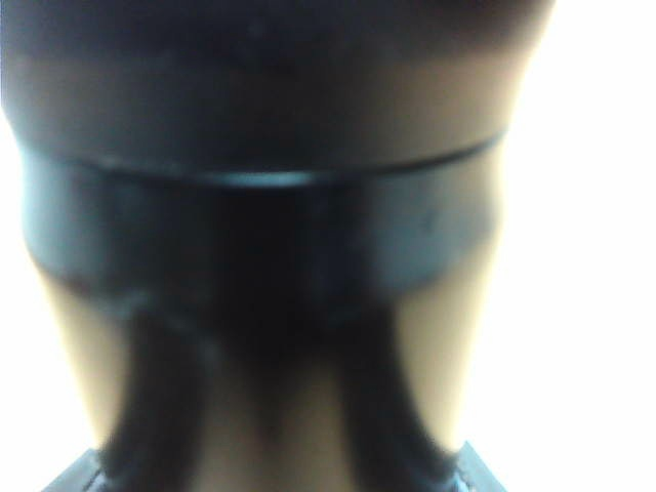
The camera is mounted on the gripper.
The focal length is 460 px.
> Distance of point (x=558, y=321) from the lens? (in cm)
About 33.5cm.
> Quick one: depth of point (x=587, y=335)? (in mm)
I'd estimate 325mm.
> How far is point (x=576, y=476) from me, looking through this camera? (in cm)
The depth is 24.7cm.
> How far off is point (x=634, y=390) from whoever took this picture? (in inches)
About 11.4in from the camera.
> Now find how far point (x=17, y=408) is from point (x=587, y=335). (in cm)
Approximately 36.3cm.
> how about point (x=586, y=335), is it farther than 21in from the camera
Nope
